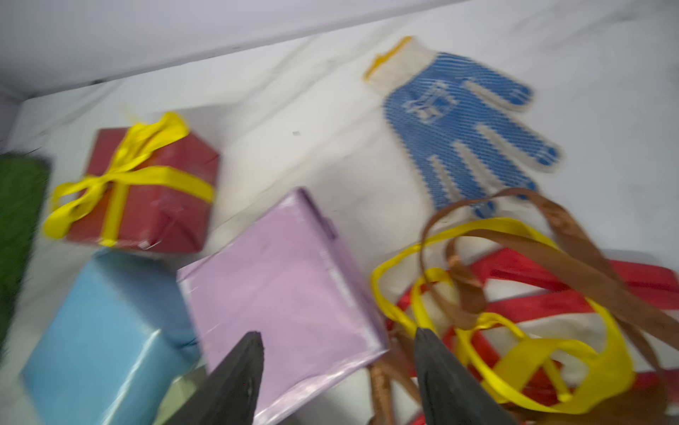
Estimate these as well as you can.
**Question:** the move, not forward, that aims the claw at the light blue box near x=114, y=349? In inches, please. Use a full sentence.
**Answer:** Pointing the fingers straight at the light blue box calls for a shift of 8.1 inches to the left and 4.7 inches down.

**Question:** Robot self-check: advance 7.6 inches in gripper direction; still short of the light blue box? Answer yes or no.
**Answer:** no

